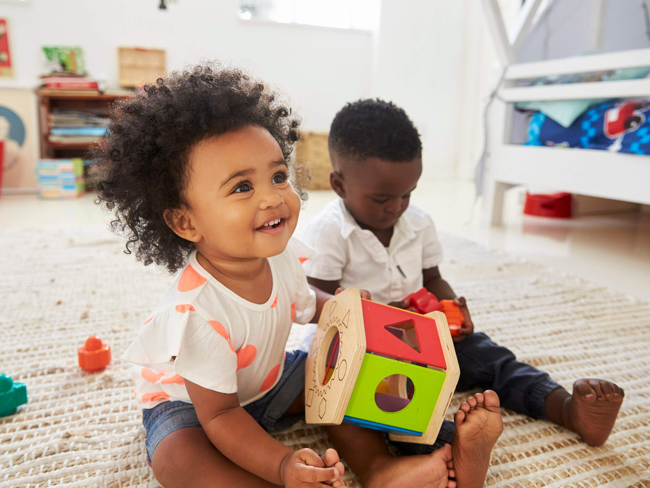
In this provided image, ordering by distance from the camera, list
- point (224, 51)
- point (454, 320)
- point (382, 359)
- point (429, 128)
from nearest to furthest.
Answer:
point (382, 359), point (454, 320), point (224, 51), point (429, 128)

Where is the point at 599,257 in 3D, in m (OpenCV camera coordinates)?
(0.92, 0.05, 1.64)

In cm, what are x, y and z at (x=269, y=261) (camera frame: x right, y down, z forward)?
(-8, 2, 68)

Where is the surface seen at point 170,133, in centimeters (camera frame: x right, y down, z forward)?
(-17, -12, 55)

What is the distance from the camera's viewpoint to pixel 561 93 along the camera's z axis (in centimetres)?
170

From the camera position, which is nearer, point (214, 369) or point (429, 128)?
point (214, 369)

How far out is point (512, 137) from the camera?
2.05m

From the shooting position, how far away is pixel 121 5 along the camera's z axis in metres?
3.03

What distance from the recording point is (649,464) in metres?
0.63

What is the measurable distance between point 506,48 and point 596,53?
331 millimetres

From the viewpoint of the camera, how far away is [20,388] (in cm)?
74

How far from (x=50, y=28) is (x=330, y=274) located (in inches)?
115

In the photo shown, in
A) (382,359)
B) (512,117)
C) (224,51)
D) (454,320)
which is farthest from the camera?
(224,51)

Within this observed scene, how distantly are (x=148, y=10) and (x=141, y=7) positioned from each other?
0.13 feet

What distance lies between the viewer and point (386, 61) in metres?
3.63

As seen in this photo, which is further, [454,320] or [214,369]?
[454,320]

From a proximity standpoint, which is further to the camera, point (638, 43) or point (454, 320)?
point (638, 43)

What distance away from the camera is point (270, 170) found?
578 mm

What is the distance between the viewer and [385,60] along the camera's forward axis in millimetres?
3622

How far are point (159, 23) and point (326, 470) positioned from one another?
3.27 metres

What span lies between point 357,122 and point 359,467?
1.93 feet

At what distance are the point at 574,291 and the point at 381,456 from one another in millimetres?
916

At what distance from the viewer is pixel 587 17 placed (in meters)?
2.09
